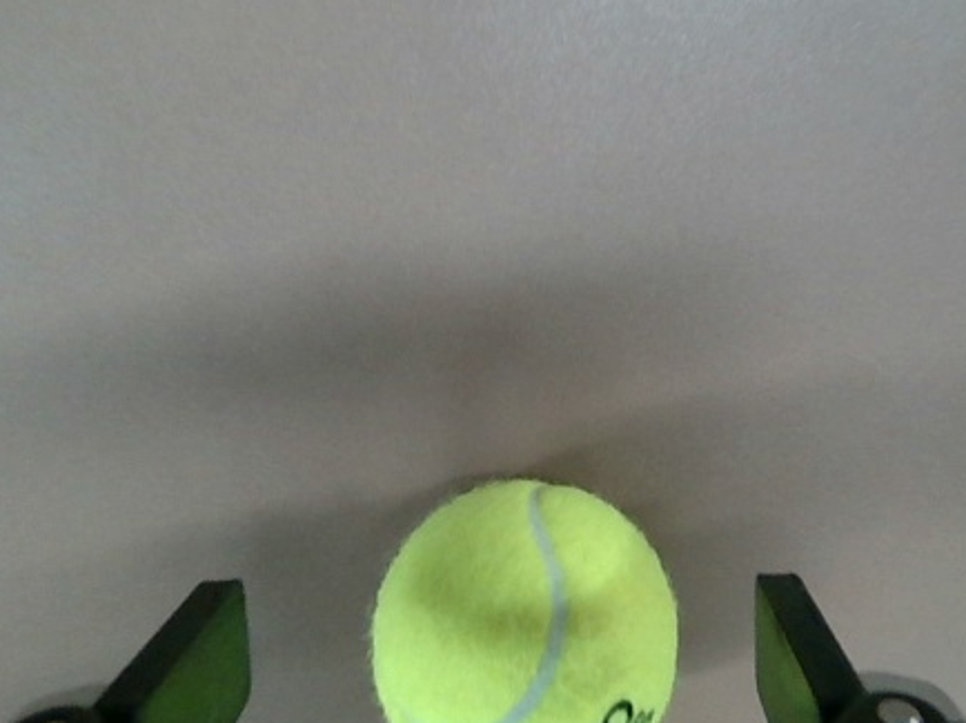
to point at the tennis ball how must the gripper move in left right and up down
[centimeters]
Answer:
0.5 to the right, then 0.2 down
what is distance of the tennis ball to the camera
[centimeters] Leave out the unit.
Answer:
16.2
